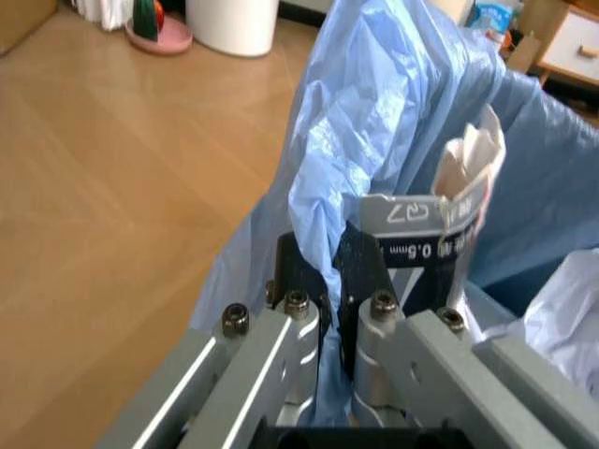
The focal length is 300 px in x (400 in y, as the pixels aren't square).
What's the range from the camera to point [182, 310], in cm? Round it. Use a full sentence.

Point [182, 310] lies at roughly 49 cm from the camera.

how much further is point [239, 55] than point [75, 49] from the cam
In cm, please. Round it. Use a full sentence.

Point [239, 55] is more remote from the camera than point [75, 49] by 25 cm.

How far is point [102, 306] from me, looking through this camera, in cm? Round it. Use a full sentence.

The z-distance from the camera to point [102, 306] is 46 cm.

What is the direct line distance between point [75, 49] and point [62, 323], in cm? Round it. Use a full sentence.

Going straight from point [75, 49] to point [62, 323] covers 71 cm.

